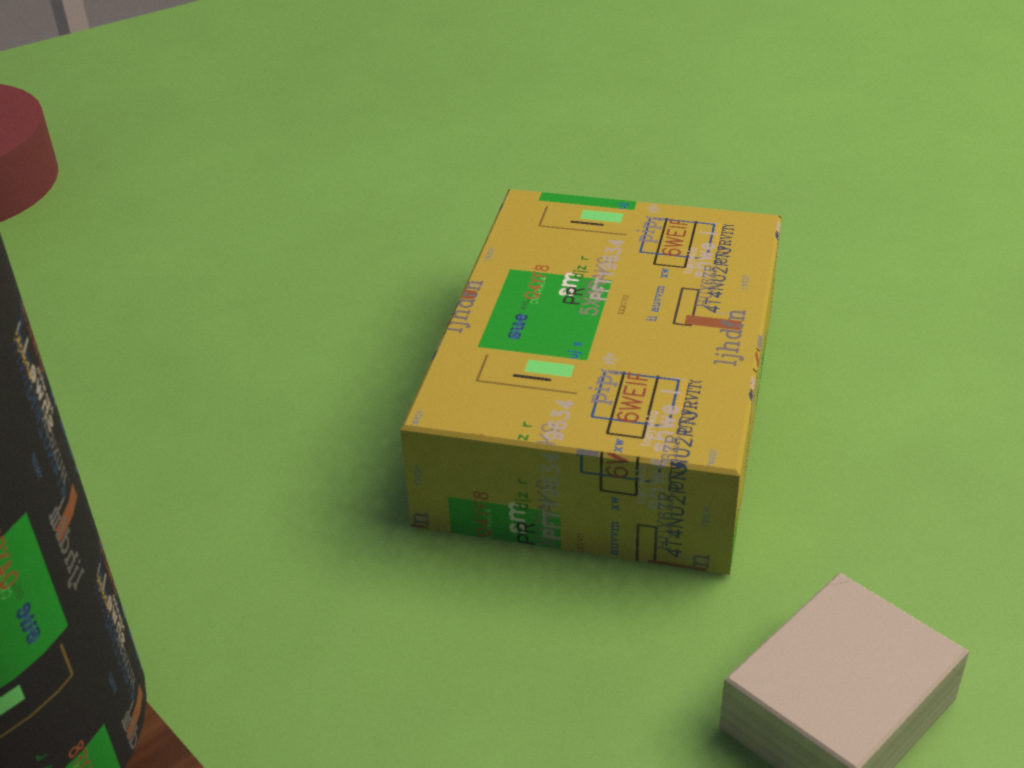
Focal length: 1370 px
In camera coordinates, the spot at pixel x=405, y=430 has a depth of 10.8 inches.
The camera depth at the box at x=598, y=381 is 11.1 inches.
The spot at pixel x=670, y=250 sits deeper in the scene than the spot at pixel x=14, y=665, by 4.4 inches.
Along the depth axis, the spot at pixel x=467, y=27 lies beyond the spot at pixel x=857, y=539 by 7.6 inches.
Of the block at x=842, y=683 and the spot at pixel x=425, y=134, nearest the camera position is the block at x=842, y=683.
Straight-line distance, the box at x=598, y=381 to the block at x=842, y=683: 3.1 inches.
